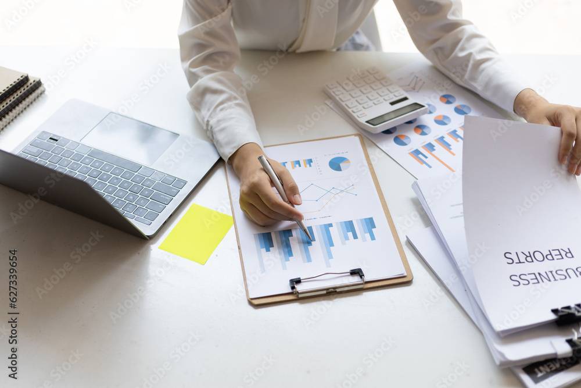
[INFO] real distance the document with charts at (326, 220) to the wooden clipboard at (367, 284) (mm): 114
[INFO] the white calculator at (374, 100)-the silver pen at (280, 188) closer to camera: silver pen
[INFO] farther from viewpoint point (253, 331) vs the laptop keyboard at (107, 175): laptop keyboard at (107, 175)
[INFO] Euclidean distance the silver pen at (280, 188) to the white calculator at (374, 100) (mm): 261
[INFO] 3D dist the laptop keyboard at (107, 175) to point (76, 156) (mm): 67
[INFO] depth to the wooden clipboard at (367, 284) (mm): 800
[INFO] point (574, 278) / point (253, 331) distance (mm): 412
